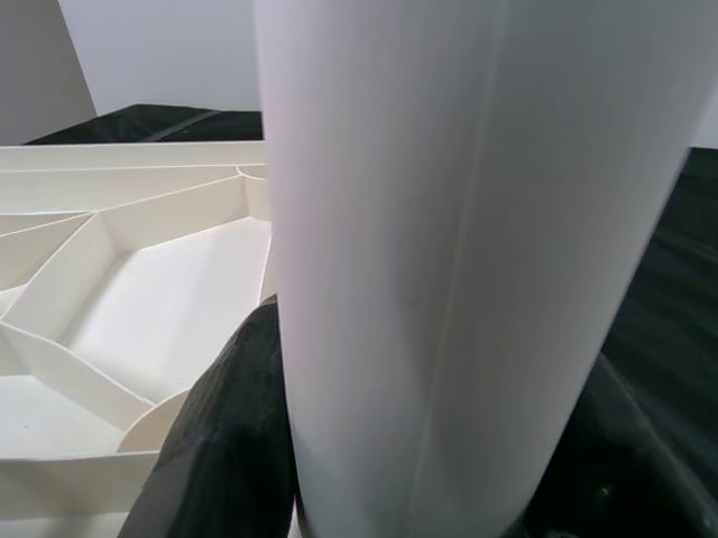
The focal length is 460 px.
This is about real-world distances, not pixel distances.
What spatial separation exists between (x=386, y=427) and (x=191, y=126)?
21.80 inches

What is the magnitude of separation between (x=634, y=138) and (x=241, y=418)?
0.180 feet

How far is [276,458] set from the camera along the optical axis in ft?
0.194

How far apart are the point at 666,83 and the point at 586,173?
11 mm

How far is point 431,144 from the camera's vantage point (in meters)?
0.048

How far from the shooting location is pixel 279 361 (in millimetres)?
64

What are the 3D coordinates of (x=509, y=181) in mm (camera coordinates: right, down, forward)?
(16, -9, 48)

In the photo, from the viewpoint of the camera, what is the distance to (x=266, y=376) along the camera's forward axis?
62mm

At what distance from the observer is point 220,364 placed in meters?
0.064

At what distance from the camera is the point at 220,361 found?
6.4 centimetres

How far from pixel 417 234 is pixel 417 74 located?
17 millimetres

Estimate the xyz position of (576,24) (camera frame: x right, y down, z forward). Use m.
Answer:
(0.020, -0.022, 0.041)

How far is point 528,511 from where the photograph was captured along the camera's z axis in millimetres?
62

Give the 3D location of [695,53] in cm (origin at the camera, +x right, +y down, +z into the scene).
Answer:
(3.2, -2.0, 4.3)

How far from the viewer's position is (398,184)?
0.165 feet

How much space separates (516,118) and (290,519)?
5.9 centimetres

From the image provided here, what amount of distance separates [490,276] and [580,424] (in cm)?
2.3

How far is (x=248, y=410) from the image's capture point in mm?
58
